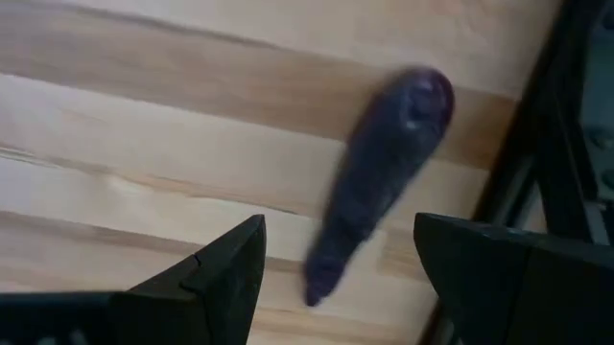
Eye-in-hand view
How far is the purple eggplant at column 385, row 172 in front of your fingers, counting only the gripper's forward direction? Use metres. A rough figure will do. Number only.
0.06

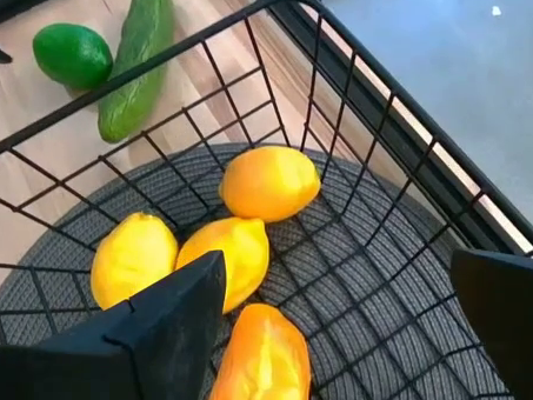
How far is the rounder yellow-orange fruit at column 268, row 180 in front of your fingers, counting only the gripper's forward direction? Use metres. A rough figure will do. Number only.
0.14

